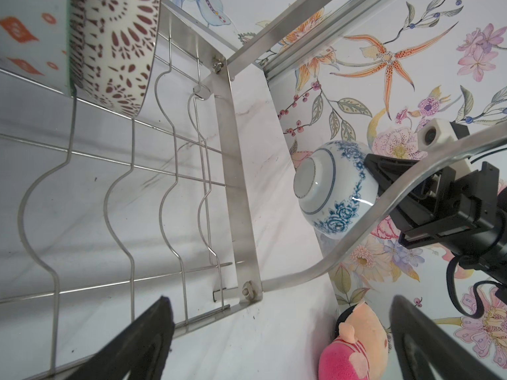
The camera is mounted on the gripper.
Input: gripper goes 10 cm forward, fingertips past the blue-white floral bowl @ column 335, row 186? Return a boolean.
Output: false
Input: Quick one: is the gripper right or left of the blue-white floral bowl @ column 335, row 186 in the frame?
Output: left
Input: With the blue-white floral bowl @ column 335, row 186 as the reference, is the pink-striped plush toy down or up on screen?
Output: down
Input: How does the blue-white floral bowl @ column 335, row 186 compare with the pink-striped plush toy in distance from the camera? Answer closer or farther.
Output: closer
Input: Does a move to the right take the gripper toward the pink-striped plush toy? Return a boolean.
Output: true
